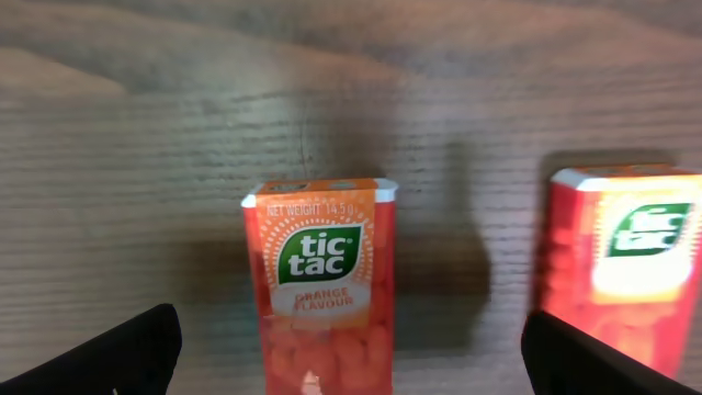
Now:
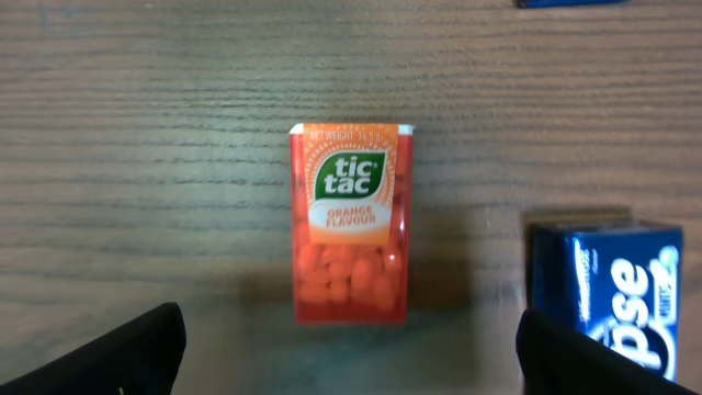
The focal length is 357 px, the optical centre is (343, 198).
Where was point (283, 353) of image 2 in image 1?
out of view
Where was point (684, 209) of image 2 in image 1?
out of view
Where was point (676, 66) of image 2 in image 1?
out of view
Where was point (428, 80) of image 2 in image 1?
out of view
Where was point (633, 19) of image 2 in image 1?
out of view
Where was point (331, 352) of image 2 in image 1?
out of view
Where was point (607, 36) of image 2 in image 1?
out of view
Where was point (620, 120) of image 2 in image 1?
out of view
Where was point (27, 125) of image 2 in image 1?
out of view
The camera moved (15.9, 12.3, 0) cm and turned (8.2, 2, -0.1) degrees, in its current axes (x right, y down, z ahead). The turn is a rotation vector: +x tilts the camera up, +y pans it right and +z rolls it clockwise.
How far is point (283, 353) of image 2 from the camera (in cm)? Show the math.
Match in image 1: out of view, so can't triangulate
Depth by eye ≈ 12.4 cm
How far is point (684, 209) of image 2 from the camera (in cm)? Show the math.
Match in image 1: out of view, so can't triangulate
Depth by eye ≈ 13.2 cm
